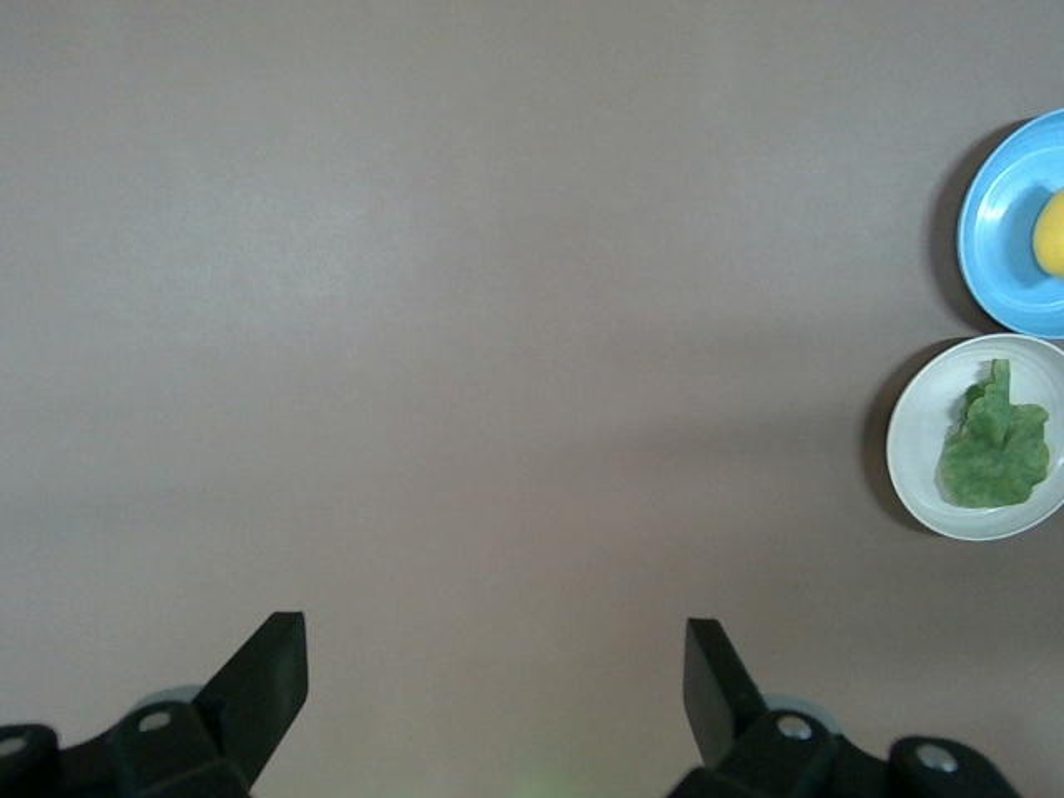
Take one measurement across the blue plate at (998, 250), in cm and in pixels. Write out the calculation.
Actual size: about 16.9 cm
Opposite edges: (1009, 135), (1009, 330)
Size in pixels = 330 - 135 = 195 px
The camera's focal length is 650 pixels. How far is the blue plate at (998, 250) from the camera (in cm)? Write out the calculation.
Depth = focal length * actual size / size in pixels = 650 * 16.9 / 195 = 56.3 cm
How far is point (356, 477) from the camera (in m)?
0.616
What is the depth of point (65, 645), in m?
0.640
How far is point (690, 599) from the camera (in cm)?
64.5
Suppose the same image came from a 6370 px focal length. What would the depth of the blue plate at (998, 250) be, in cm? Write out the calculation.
Depth = focal length * actual size / size in pixels = 6370 * 16.9 / 195 = 552.1 cm
